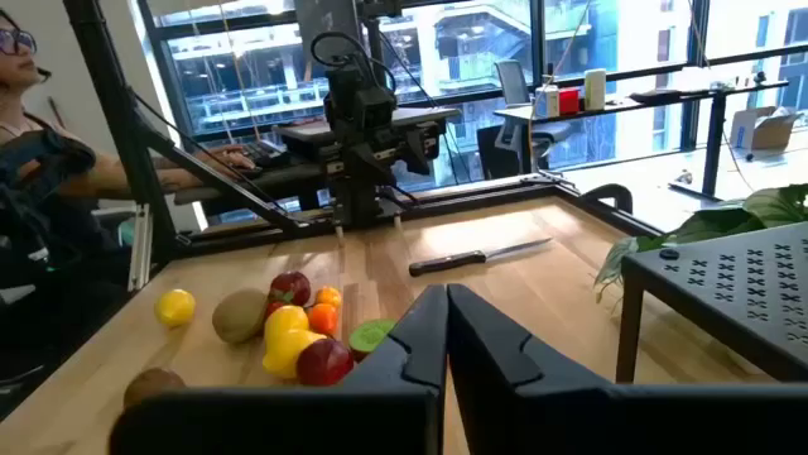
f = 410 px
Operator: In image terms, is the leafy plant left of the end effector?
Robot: No.
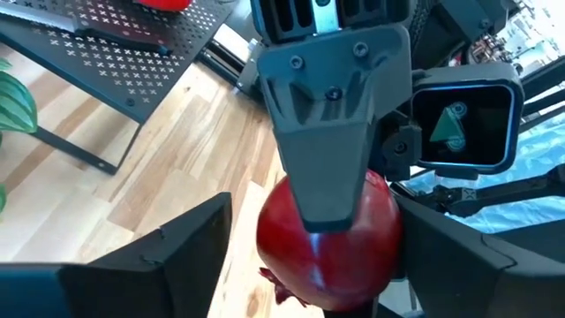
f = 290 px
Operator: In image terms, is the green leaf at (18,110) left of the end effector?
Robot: Yes.
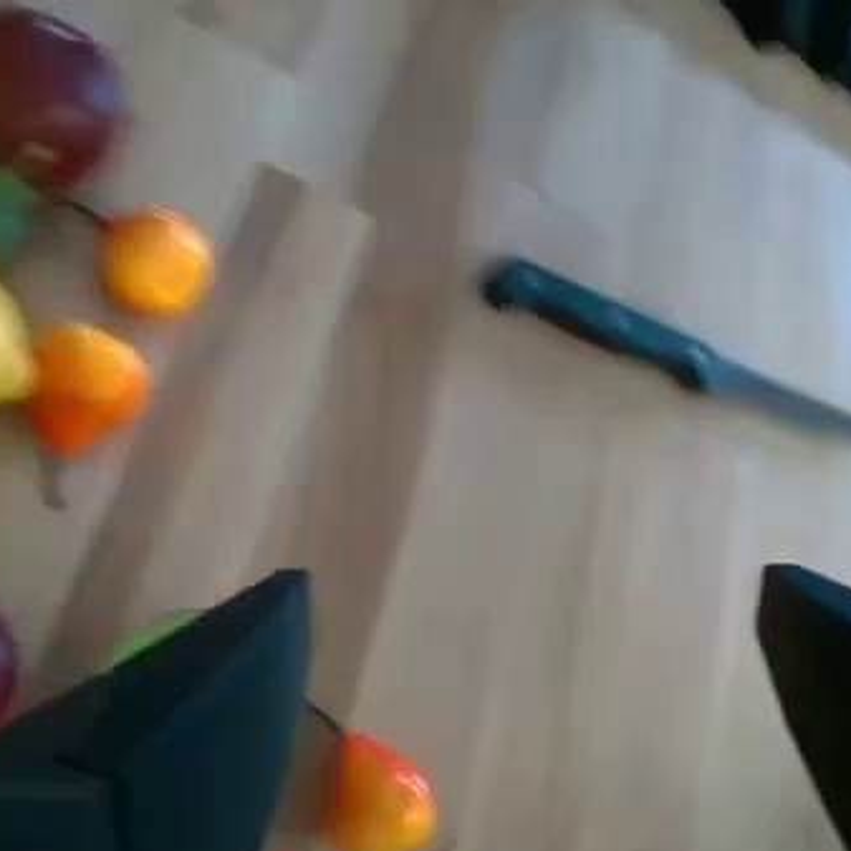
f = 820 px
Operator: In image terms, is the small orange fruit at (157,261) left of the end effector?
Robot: Yes.
